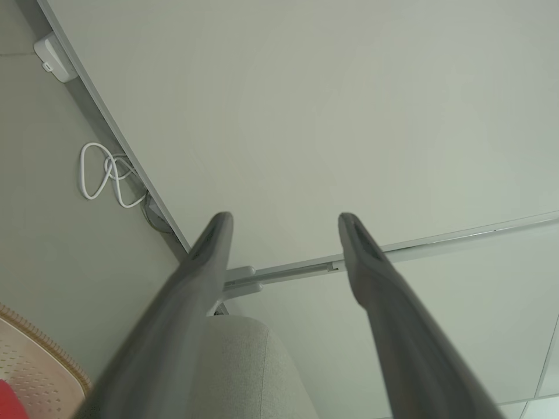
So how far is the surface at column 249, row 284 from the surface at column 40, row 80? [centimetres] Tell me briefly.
About 77.0 centimetres, straight-line.
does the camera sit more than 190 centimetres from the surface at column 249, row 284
No
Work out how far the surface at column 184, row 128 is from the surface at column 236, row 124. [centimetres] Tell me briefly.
Just about 12.7 centimetres.
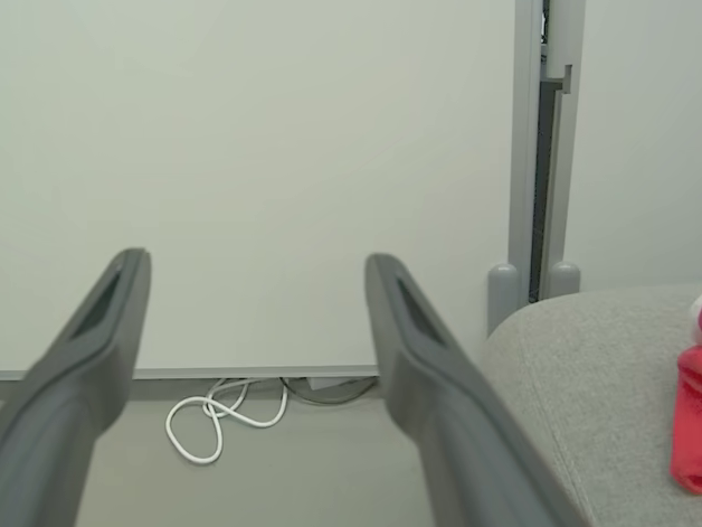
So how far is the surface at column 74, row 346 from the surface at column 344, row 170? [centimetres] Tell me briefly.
About 67.6 centimetres, straight-line.
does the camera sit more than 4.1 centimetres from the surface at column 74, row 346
Yes
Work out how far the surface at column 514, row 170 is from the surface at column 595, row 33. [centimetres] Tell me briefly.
Just about 18.1 centimetres.
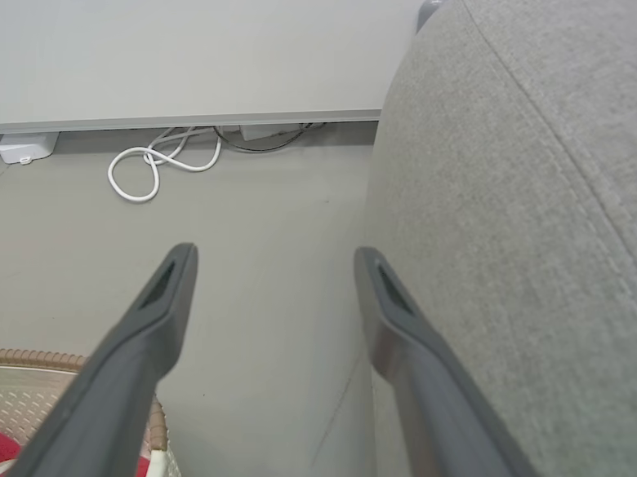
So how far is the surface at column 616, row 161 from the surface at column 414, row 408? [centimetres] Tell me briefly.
About 9.9 centimetres, straight-line.
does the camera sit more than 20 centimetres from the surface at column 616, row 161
No
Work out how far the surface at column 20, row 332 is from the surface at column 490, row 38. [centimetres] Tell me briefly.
Just about 56.5 centimetres.
